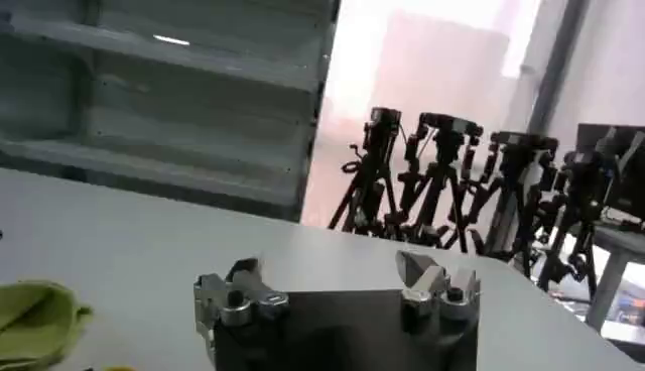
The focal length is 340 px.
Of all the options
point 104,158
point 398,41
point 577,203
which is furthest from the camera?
point 398,41

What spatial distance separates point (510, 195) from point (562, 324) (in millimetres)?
919

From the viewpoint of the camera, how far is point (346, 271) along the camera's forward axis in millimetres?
460

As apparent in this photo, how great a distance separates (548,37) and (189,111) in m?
1.67

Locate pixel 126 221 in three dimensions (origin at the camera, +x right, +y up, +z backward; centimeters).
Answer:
(-28.6, -4.2, -47.4)

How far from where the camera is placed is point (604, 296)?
1.23 metres

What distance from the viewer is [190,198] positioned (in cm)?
138.0

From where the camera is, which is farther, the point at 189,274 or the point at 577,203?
the point at 577,203

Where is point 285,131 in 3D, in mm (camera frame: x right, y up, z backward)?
(-167, 247, -1369)

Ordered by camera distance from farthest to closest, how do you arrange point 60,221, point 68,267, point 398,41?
point 398,41
point 60,221
point 68,267

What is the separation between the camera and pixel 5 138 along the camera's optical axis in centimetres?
102.5

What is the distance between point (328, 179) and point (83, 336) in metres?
1.25

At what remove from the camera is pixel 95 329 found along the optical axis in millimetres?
263

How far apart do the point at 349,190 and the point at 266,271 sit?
93.3 cm

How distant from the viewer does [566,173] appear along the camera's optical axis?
4.287 feet

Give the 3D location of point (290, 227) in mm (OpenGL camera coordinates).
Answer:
(-63, -62, -592)

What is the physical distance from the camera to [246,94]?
1334 mm

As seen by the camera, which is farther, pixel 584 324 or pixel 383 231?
pixel 383 231

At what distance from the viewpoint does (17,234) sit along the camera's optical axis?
38.0 centimetres

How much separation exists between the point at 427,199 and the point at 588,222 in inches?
22.29

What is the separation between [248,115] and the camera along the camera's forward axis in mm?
1351

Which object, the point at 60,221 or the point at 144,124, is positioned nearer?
the point at 60,221

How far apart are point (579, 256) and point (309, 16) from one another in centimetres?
134.5
